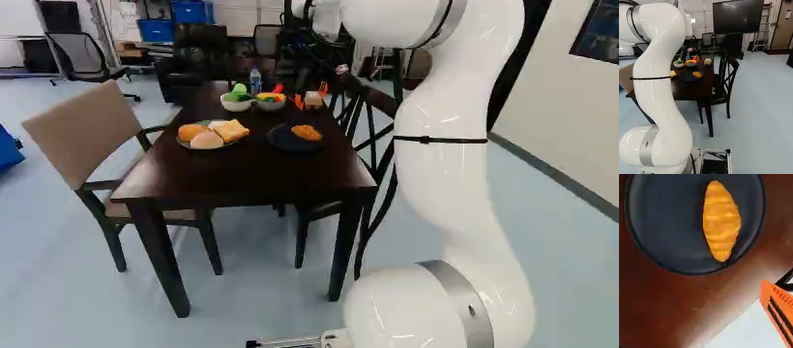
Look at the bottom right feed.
max dimension of the golden croissant seen at [722, 222]: 14 centimetres
the golden croissant seen at [722, 222] depth estimate: 31 centimetres
the golden croissant seen at [722, 222] width, estimated: 7 centimetres
